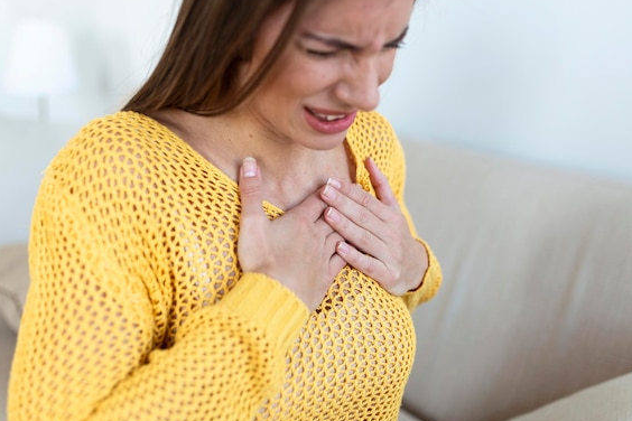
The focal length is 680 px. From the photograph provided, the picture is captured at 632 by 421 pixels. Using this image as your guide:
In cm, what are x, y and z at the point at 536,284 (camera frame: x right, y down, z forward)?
(42, 14, 129)

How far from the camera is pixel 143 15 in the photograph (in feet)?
8.10

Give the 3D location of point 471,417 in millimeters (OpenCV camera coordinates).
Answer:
(300, 399, 1315)

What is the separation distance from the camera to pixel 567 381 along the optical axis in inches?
47.4

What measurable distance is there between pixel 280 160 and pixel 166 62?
0.63ft

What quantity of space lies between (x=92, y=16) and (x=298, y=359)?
90.6 inches

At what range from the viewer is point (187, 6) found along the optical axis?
0.76m

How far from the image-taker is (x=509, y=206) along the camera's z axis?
4.51ft

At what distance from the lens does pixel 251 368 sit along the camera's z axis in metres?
0.71

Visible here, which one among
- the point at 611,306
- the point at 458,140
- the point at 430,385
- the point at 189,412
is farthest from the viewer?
the point at 458,140

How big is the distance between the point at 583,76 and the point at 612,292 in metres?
0.46

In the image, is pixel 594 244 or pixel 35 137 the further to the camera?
pixel 35 137

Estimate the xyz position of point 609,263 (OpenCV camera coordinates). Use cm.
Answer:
(52, 9, 121)

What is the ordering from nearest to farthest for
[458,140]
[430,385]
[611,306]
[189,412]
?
1. [189,412]
2. [611,306]
3. [430,385]
4. [458,140]

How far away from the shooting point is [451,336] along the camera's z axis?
1385 millimetres

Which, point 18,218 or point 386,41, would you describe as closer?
point 386,41

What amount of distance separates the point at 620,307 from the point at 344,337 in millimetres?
603

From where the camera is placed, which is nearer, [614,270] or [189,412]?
[189,412]

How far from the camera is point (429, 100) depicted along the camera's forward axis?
1678 millimetres

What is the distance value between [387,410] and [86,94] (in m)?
2.30

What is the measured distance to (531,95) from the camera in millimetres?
1459

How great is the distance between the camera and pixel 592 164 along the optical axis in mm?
1423

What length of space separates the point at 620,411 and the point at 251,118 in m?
0.60
